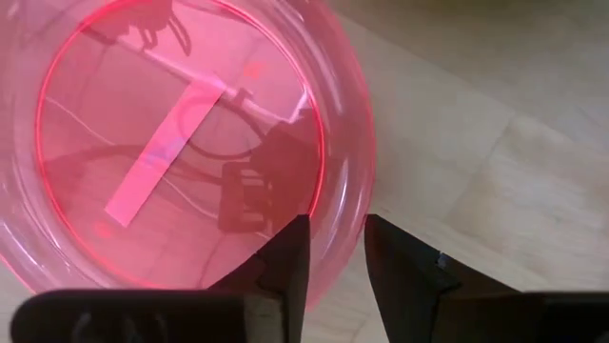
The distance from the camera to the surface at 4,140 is 0.12m.
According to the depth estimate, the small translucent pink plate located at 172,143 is 0.12m from the camera.
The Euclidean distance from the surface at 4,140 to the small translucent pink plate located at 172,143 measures 0.07m.
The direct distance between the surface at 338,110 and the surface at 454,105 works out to 0.04m.
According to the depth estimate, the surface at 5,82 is 0.12m from the camera.
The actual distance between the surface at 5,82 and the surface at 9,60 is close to 0.01m.
